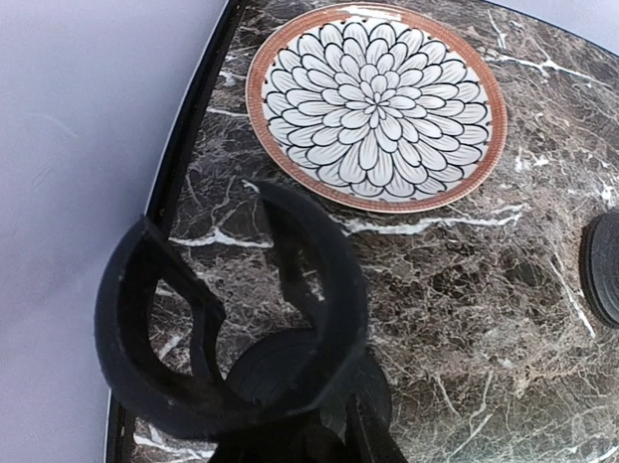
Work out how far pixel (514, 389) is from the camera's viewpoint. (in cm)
21 cm
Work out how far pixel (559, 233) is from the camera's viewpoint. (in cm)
24 cm
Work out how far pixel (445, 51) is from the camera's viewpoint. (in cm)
26 cm
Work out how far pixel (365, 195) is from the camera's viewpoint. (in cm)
23 cm
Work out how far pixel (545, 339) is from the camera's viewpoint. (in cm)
22 cm
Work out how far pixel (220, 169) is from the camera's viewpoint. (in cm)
26 cm
